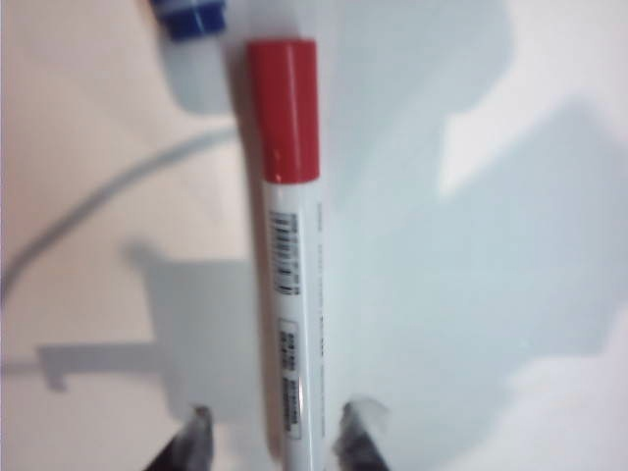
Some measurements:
> To aim at the red cap @ 282,64, where should the TCP go, across and up or down? Measure in centimeters.
The planar move that aligns the end effector with the red cap @ 282,64 is 0.0 cm right and 6.3 cm up.
> How much does the wrist need to advance for the fingertips to be even with the red cap @ 282,64? Measure in centimeters.
For the fingertips to be even with the red cap @ 282,64, the arm must advance 3.7 cm.
